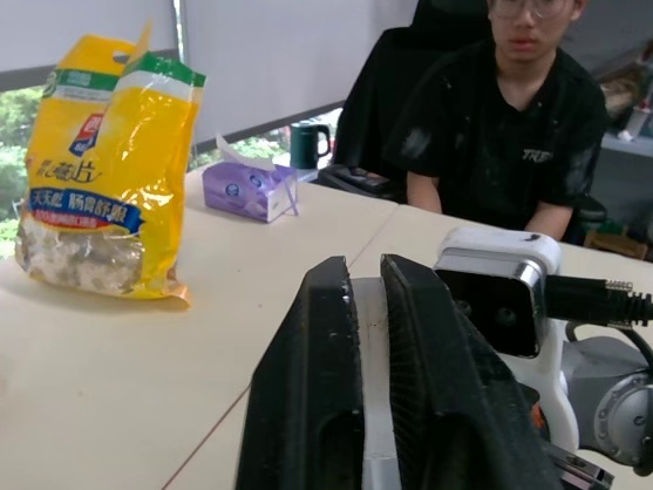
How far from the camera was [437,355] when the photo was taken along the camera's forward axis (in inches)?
2.56

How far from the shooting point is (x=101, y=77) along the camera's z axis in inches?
21.11

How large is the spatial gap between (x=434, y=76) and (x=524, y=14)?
0.202 meters

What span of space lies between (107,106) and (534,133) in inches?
30.89

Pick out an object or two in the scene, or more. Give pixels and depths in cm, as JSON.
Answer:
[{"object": "person", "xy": [529, 106], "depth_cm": 91.4}]

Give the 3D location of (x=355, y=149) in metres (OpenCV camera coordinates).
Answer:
(0.074, -0.249, 1.204)

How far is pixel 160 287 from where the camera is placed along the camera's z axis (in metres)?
0.494

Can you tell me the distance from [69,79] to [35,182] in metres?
0.139

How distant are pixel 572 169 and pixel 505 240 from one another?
2.842 feet

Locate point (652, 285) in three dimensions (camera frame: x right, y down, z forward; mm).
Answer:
(456, 57, 649)

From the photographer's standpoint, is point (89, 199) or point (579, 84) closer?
point (89, 199)

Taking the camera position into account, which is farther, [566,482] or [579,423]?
[579,423]

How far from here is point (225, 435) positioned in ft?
1.198

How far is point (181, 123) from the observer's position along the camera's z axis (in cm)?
49.7

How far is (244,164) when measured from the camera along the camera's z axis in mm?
687

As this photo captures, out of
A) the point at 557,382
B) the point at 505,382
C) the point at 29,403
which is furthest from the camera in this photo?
the point at 29,403

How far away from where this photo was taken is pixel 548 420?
0.635 feet

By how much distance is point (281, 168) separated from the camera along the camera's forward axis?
2.354 ft
